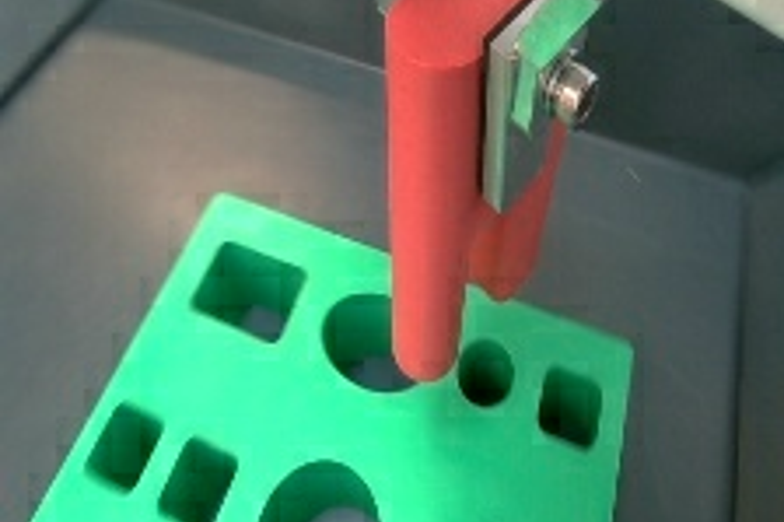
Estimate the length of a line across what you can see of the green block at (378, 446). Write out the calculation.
Physical size ≈ 24.2 cm
Endpoints: (75, 446), (621, 446)
Size in pixels = 621 - 75 = 546 px
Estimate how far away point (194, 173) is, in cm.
38.2
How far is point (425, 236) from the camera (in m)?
0.14
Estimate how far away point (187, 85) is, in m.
0.42
